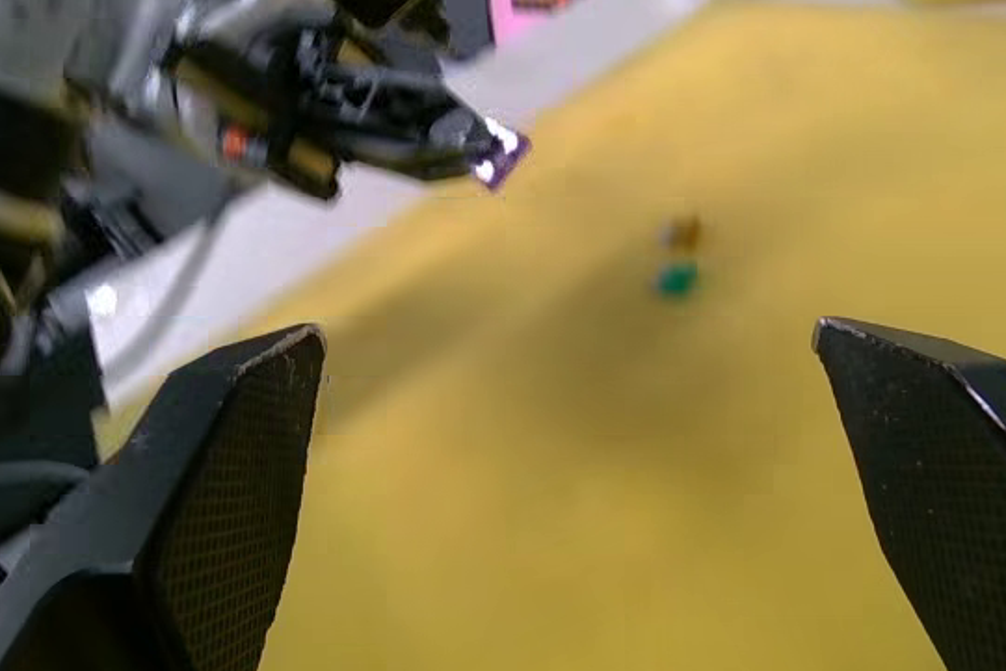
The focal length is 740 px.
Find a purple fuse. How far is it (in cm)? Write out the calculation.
Location: (495, 166)
Edge pixels: (481, 181), (509, 131)
Span in the image = √((509 − 481)² + (181 − 131)²) = 57 px
True span ≈ 1.8 cm
Depth = focal length × true span / span in the image = 740 × 1.8 / 57 = 23.4 cm
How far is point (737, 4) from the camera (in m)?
0.60
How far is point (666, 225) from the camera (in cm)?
37.6
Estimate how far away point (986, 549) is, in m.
0.07
